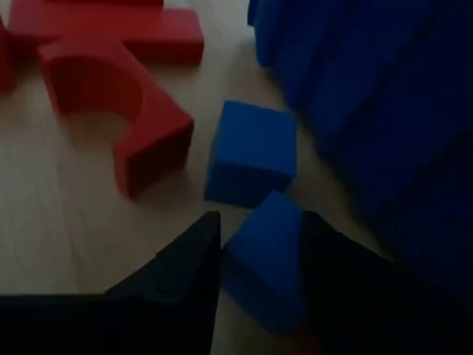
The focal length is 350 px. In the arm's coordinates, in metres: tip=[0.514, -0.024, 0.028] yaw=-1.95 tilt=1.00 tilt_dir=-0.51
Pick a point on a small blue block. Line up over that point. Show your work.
Small blue block: pixel (262, 256)
Going straight down, the gripper lands at: (258, 229)
Offset right in the picture ≈ 0.000 m
Offset up in the picture ≈ -0.009 m
Picture right, in the arm's axes = (cos(yaw), sin(yaw)) = (cos(-1.95), sin(-1.95)) = (-0.370, -0.929)
Picture up, in the arm's axes = (-sin(yaw), cos(yaw)) = (0.929, -0.370)
Move = offset right * picture right + offset up * picture up = 0.000 * (-0.370, -0.929) + (-0.009) * (0.929, -0.370) = (-0.008, 0.003) m
Goal = tip + move = (0.514, -0.024) + (-0.008, 0.003) = (0.506, -0.021) m
Length of the move = sqrt((-0.008)^2 + 0.003^2) = 0.009 m
Lined up to begin with (within 0.02 m)? 0.009 < 0.02, so yes
